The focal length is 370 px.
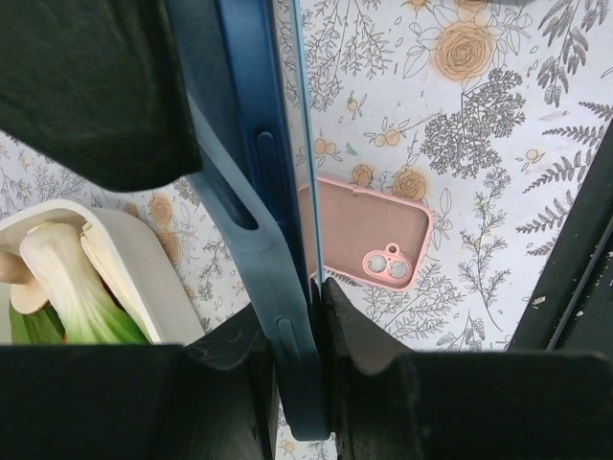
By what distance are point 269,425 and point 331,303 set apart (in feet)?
0.119

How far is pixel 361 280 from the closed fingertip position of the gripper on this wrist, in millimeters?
181

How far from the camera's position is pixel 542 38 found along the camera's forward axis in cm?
25.5

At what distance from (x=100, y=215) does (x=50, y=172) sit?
168 millimetres

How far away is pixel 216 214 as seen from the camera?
0.065m

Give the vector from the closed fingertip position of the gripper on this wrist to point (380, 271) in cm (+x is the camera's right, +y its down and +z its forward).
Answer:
(6.4, 1.3, 17.1)

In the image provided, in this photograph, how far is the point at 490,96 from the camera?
272mm

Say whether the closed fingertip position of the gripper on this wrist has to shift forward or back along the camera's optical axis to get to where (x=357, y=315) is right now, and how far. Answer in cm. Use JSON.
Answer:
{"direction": "back", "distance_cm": 5.0}

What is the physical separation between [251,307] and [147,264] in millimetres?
273

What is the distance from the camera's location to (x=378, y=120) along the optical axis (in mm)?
300

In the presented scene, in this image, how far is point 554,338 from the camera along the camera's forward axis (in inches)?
11.46

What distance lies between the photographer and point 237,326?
9.0 cm

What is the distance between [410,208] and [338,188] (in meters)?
0.062

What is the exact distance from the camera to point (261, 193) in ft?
0.212

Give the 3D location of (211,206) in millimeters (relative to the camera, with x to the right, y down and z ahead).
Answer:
(-17, -5, 64)

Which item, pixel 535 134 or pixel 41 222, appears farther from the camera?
pixel 41 222

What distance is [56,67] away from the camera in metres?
0.041

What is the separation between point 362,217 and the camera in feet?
1.034

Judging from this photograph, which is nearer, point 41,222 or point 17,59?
point 17,59

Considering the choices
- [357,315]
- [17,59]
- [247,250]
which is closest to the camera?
[17,59]

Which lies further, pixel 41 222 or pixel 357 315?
pixel 41 222

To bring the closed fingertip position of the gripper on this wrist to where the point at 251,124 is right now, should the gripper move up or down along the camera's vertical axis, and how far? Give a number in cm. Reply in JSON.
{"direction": "up", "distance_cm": 3.6}

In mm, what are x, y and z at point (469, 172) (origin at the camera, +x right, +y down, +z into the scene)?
(125, -47, 286)

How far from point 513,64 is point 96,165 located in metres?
0.299

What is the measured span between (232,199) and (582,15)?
0.301m

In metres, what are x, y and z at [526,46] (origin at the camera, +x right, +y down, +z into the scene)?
(0.153, -0.131, 0.259)

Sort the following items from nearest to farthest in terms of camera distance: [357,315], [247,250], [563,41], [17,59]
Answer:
[17,59] < [247,250] < [357,315] < [563,41]
